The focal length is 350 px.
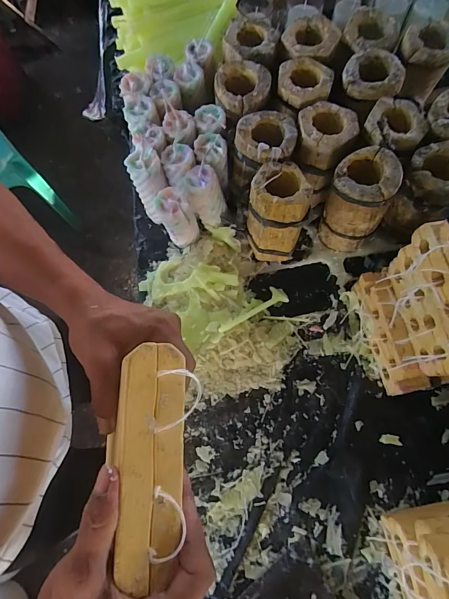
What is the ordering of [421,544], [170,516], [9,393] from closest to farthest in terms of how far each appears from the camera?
[170,516] → [9,393] → [421,544]

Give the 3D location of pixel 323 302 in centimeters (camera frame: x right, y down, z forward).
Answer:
(17.6, 0.5, 61.4)

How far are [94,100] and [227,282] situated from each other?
0.585 metres

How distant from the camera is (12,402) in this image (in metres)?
0.279

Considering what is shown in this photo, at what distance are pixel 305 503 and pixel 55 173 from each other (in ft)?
5.969

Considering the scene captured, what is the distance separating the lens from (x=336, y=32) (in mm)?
578

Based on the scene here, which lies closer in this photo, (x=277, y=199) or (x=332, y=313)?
(x=277, y=199)

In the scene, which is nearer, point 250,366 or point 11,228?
point 11,228

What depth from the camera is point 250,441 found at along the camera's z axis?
540mm

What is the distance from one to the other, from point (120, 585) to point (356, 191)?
0.503 m

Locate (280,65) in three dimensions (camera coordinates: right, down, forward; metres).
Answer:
(0.093, -0.385, 0.568)

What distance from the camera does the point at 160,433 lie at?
24.3 centimetres

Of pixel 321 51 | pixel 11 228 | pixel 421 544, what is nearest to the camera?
pixel 11 228

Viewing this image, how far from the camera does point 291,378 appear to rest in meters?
0.569

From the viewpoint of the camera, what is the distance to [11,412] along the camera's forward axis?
0.276 metres

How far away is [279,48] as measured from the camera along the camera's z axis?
0.587 meters

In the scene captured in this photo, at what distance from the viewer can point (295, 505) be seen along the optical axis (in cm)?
50.8

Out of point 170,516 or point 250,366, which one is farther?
point 250,366

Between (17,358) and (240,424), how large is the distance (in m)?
0.354

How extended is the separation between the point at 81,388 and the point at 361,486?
25.41 inches

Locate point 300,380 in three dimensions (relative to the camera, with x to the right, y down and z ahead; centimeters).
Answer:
(12.5, 13.3, 56.8)

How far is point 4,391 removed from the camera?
0.273m

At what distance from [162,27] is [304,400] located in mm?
762
